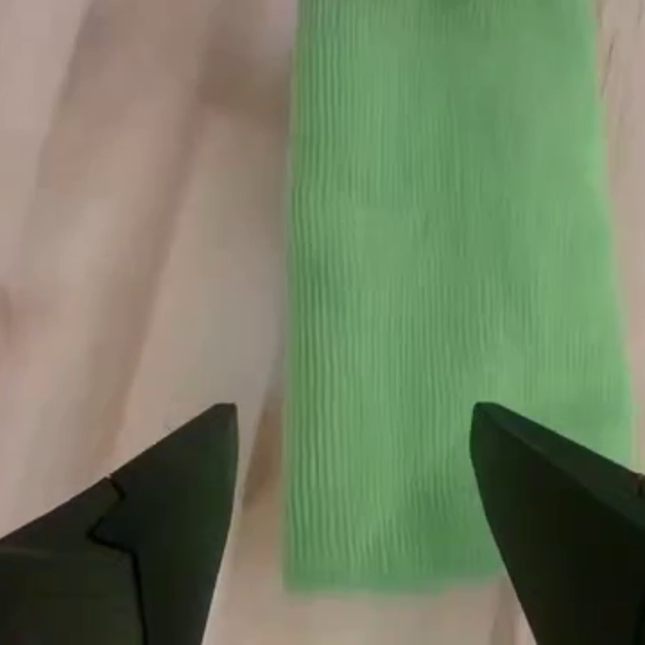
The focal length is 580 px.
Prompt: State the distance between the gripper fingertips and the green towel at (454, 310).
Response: ~4.0in

